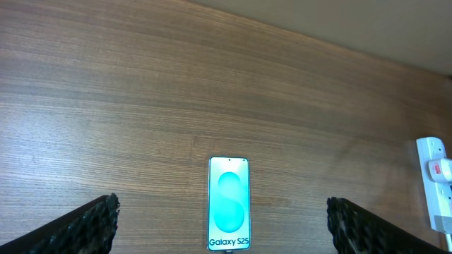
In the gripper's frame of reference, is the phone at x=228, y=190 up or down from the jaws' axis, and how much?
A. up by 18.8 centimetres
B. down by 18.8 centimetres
B.
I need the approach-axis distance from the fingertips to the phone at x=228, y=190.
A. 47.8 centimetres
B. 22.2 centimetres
B.
